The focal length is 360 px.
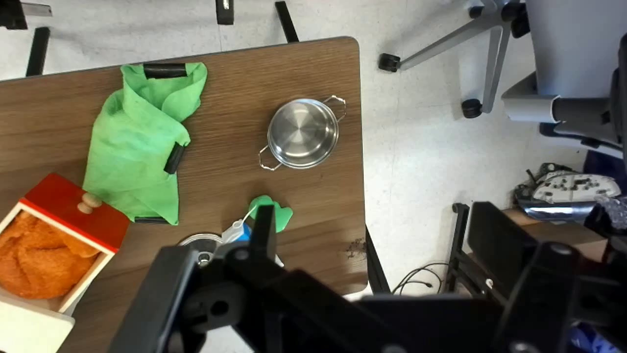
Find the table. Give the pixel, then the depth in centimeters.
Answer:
[323,191], 56.6 centimeters

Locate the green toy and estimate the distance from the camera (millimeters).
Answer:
(283, 217), 552 millimeters

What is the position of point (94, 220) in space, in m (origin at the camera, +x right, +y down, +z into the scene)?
(-0.270, 0.054, 0.443)

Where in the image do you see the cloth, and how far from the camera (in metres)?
[132, 147], 0.456 metres

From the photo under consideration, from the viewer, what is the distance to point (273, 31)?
3.612 ft

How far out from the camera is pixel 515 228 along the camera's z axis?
13.4 centimetres

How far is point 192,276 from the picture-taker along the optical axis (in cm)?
10.5

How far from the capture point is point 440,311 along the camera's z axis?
9.3cm

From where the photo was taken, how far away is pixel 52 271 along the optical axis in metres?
0.438

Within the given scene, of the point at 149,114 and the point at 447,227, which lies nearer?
the point at 149,114

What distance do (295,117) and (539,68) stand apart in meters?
0.574

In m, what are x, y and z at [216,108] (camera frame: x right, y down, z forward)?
(-0.130, -0.092, 0.481)

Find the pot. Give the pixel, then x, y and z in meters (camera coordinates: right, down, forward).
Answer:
[300,132], at (-0.019, -0.063, 0.511)

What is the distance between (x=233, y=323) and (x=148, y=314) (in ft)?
0.110

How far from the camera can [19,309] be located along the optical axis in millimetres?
410

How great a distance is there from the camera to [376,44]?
117.9 cm

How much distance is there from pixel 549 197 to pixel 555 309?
5.533 feet

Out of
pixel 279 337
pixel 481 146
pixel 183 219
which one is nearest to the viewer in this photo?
pixel 279 337

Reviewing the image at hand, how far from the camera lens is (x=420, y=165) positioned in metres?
1.391

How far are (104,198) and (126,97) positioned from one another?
0.575 ft

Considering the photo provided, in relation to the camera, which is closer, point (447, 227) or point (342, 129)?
point (342, 129)
